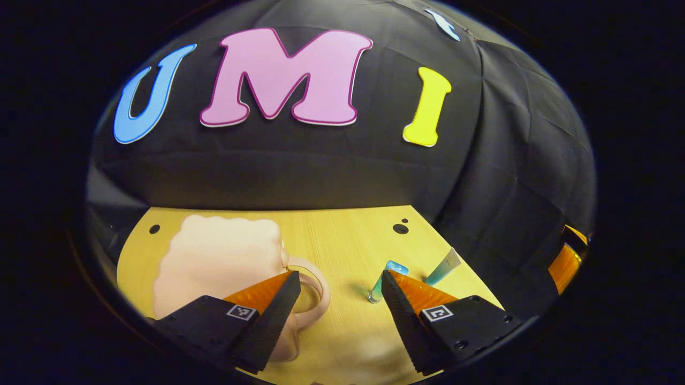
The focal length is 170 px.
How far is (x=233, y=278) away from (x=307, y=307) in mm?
178

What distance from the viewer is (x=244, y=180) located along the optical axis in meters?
0.411

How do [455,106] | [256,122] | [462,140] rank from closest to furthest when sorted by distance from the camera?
[256,122]
[455,106]
[462,140]

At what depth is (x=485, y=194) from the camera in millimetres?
602

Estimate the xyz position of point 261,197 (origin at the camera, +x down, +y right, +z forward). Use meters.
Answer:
(0.005, -0.254, 0.483)

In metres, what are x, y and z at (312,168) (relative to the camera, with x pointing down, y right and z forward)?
(-0.083, -0.088, 0.452)

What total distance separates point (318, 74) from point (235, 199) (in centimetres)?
45.3

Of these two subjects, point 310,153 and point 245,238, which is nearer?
point 245,238

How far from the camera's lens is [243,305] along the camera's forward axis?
0.071 metres

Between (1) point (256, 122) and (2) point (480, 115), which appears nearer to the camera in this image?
(1) point (256, 122)

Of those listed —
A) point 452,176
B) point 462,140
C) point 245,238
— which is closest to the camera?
point 245,238

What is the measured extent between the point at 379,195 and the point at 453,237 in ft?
1.754

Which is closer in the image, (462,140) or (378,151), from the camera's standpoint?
(378,151)

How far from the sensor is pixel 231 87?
0.228m

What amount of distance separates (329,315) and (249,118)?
48.9cm

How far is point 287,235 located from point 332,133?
33.5 centimetres

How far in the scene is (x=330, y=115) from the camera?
35.6 cm

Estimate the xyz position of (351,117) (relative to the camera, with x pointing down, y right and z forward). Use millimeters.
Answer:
(-213, 14, 377)

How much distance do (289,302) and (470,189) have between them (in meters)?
0.853

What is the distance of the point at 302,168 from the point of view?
0.442 metres

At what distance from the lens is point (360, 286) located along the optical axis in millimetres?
343

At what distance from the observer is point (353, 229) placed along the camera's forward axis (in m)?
0.541

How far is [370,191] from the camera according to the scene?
0.585 meters
